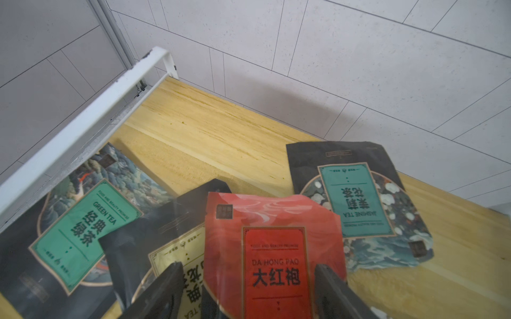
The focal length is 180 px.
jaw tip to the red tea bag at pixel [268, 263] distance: 2.1 centimeters
